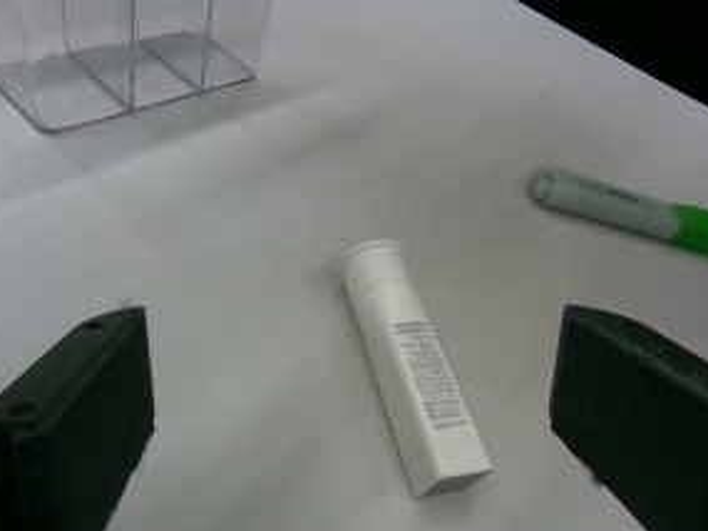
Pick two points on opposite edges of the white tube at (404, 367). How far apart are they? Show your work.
Physical span: about 2.4 cm
Edge pixels: (376, 377), (444, 354)
Span in the image = sqrt((444 - 376)^2 + (377 - 354)^2) = 72 px
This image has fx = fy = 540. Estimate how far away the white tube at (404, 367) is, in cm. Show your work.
Depth = focal length * physical span / span in the image = 540 * 2.4 / 72 = 18.0 cm
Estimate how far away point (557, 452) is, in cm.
19.1
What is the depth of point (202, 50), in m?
0.26
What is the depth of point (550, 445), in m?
0.19
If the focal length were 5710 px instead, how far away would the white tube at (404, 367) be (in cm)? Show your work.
Depth = focal length * physical span / span in the image = 5710 * 2.4 / 72 = 190.3 cm
